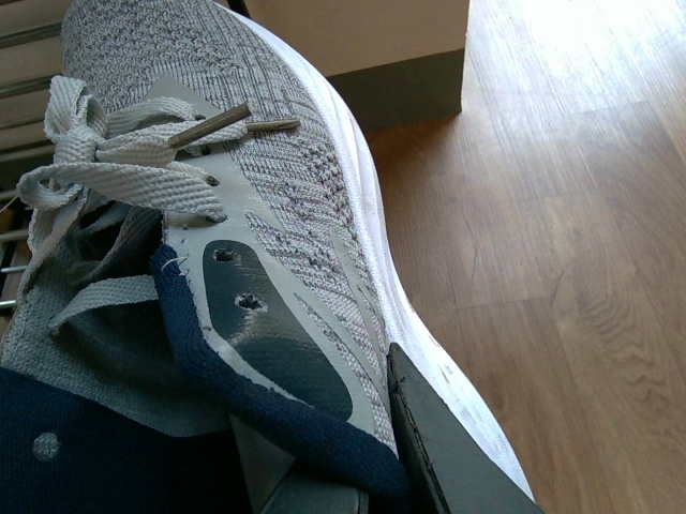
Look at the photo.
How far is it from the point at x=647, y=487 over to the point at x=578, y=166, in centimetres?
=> 40.0 cm.
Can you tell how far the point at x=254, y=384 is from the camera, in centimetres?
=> 6.0 cm.
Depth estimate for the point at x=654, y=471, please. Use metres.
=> 0.442 m.
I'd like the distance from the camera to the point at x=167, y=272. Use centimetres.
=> 7.1 cm.
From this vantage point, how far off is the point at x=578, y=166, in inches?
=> 23.4 in.
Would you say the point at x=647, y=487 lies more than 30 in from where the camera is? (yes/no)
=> No.
